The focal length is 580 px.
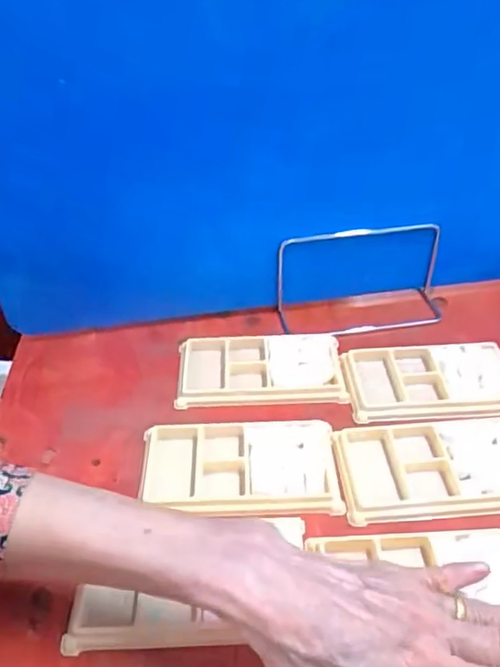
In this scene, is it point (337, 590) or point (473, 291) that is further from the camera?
point (473, 291)

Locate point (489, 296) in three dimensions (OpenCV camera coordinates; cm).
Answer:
(24.1, -3.7, 58.1)

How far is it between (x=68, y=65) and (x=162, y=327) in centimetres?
26.0

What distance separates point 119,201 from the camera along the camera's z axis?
1.479 feet

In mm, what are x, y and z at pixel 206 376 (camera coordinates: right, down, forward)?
(-38, 39, 508)

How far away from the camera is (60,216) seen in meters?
0.462

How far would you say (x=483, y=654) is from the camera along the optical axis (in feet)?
0.845

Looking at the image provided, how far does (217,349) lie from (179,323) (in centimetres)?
6.0

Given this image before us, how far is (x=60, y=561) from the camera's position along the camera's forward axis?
0.876 feet

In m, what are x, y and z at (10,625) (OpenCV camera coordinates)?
(-0.137, 0.168, 0.322)

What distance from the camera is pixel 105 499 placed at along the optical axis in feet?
0.925

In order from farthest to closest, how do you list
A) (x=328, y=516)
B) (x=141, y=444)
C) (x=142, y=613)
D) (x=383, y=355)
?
1. (x=383, y=355)
2. (x=141, y=444)
3. (x=328, y=516)
4. (x=142, y=613)

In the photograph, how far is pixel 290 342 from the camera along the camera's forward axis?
0.502m

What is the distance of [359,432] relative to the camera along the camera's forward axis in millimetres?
423

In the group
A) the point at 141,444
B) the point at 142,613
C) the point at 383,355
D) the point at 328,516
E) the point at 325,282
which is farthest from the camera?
the point at 325,282

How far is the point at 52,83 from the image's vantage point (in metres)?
0.351

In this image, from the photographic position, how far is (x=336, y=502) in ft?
1.228

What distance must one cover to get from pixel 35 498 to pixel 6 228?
10.75 inches

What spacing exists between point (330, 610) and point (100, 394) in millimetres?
285

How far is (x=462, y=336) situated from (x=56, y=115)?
376mm

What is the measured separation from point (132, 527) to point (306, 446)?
17.2 cm

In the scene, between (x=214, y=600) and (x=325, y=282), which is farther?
(x=325, y=282)
